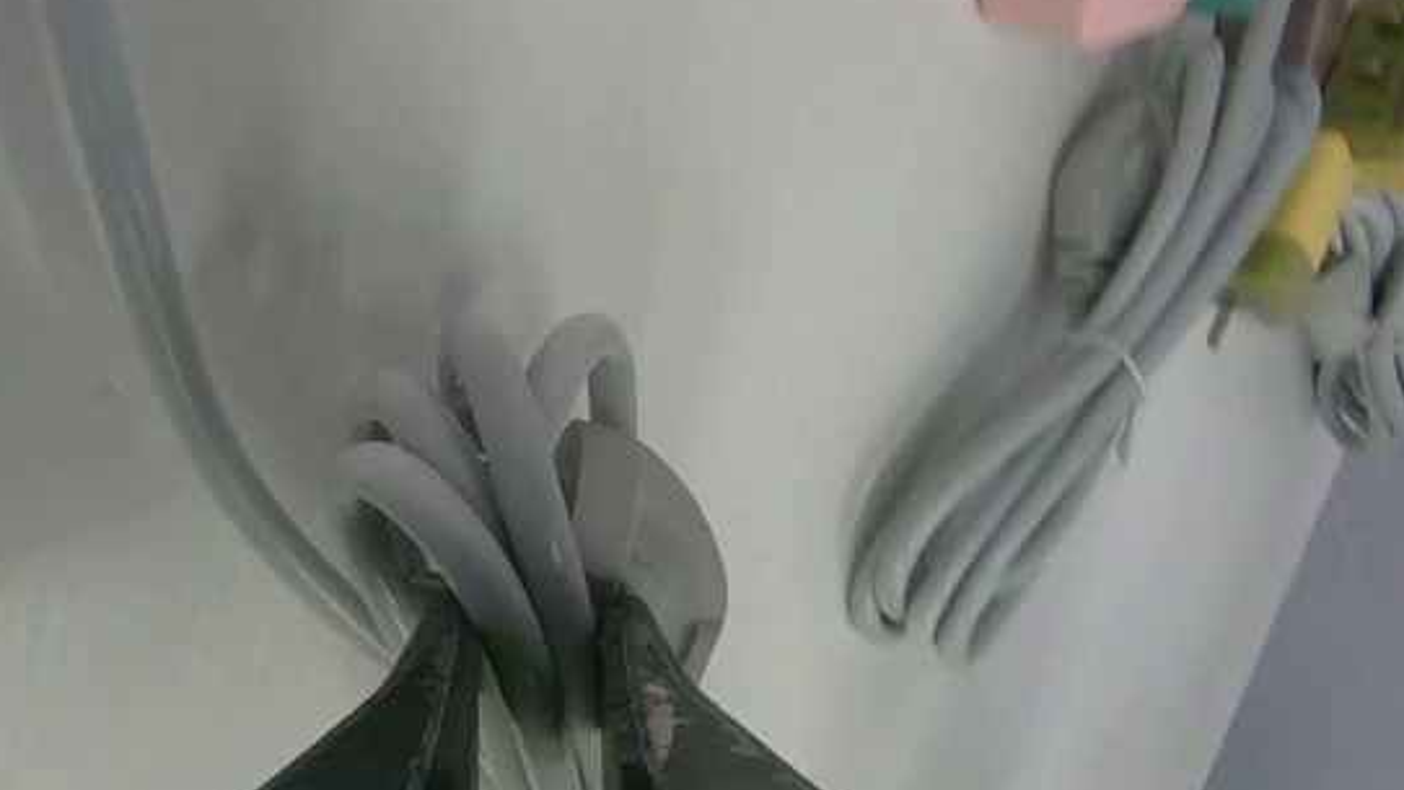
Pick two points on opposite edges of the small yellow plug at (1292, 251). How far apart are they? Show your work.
Actual size ≈ 4.8 cm
Opposite edges: (1256, 314), (1351, 151)
Size in the image = sqrt((1351 - 1256)^2 + (314 - 151)^2) = 189 px
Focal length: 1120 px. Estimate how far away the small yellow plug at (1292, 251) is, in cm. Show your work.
Distance = focal length * actual size / size in the image = 1120 * 4.8 / 189 = 28.4 cm
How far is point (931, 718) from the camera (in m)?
0.334
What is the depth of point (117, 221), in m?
0.146
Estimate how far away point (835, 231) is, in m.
0.237
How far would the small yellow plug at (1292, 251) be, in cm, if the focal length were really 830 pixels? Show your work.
Distance = focal length * actual size / size in the image = 830 * 4.8 / 189 = 21.1 cm
